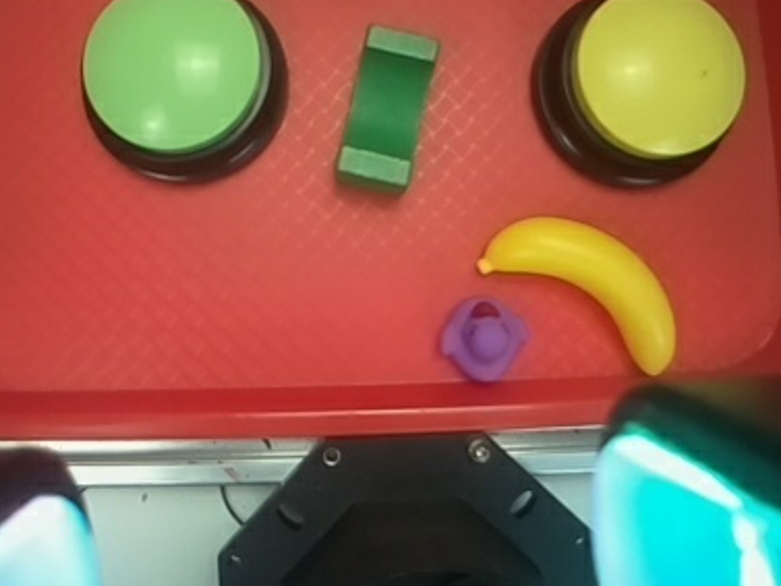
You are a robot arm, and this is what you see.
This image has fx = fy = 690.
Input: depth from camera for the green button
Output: 26.4 cm.
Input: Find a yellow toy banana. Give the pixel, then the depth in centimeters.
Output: column 593, row 280, 27.3 cm
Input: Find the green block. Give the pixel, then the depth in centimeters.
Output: column 390, row 108, 28.6 cm
